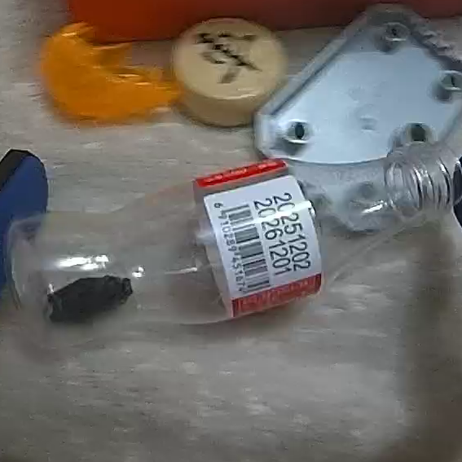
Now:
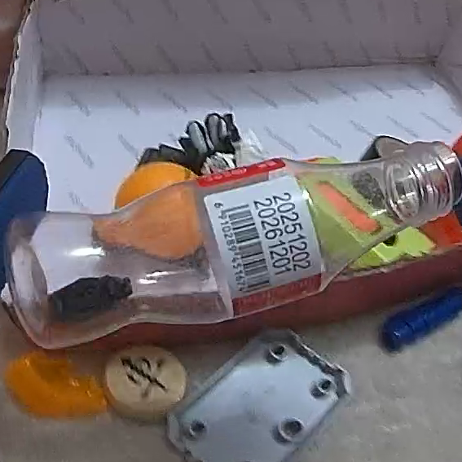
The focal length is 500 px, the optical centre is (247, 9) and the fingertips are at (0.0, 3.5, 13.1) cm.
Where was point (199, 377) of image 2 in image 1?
[295, 64]
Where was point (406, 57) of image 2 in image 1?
out of view
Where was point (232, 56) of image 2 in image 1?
out of view
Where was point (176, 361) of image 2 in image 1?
[270, 36]
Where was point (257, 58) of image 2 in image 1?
out of view
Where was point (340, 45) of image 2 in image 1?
out of view
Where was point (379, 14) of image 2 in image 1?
out of view
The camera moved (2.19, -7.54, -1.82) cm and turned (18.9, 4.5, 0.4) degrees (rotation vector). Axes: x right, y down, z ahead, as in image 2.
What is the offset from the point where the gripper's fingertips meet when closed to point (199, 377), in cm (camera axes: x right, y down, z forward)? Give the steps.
Same point in image 1: (295, 64)
Lens distortion: too large to triangulate
Estimated depth ~ 15.1 cm
Right of the camera ~ -1.8 cm
Down from the camera ~ 13.9 cm
Offset = (right, down, depth) - fingertips = (-1.8, 13.9, 15.1) - (0.0, 3.5, 13.1) = (-1.8, 10.4, 2.0) cm
Would closing now pinch that exact spot? no
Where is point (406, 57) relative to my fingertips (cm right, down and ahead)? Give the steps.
Same point in image 1: out of view, so can't triangulate
Estimated depth ~ 34.2 cm
Right of the camera ~ 11.3 cm
Down from the camera ~ 3.4 cm
Offset = (right, down, depth) - fingertips = (11.3, 3.4, 34.2) - (0.0, 3.5, 13.1) = (11.3, -0.1, 21.1) cm
Would closing now pinch that exact spot? no
